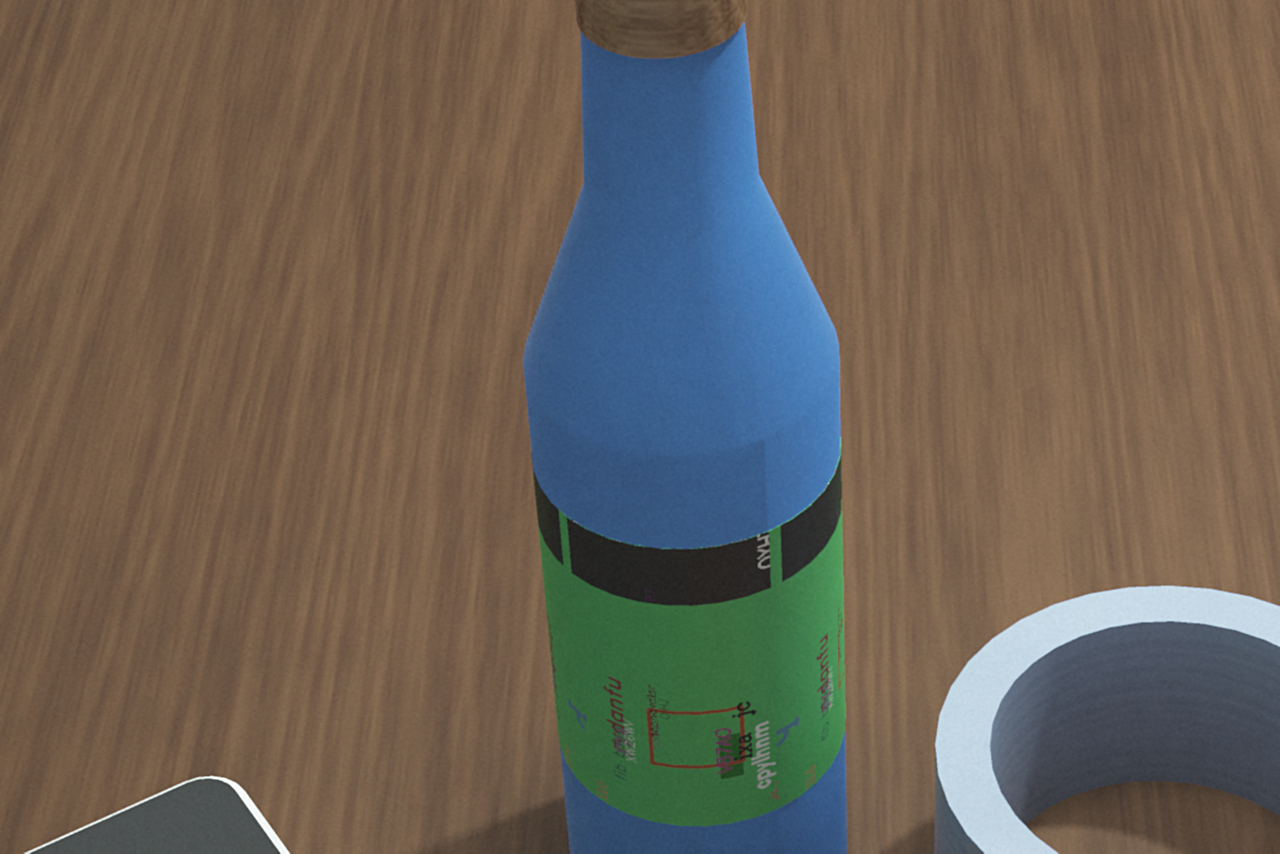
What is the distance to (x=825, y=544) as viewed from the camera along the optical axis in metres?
0.622

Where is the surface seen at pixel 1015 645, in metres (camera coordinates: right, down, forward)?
(0.079, 0.046, 0.674)

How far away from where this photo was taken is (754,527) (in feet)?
1.977

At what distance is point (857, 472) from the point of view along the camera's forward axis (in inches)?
31.23

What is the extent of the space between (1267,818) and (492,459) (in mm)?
217

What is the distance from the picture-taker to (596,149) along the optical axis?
0.570 m

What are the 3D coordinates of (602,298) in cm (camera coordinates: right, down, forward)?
(-0.7, -2.3, 58.2)

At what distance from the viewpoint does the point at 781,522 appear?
0.606 meters

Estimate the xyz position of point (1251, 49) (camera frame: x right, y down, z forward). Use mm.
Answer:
(176, -109, 928)

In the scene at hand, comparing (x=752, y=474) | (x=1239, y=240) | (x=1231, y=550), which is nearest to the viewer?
(x=752, y=474)

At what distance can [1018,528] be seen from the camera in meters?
0.774

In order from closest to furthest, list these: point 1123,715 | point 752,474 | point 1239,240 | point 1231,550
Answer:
point 752,474 → point 1123,715 → point 1231,550 → point 1239,240

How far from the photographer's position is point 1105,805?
2.306 feet

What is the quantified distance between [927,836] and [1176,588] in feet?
0.251

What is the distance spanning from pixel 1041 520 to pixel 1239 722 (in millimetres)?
101

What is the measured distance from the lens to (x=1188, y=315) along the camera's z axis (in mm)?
834

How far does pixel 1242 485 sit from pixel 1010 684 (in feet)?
0.464

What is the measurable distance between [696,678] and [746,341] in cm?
7.6

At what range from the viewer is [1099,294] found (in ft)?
2.766

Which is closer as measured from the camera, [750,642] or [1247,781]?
[750,642]

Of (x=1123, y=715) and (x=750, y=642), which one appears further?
(x=1123, y=715)

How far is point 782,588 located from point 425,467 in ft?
0.672
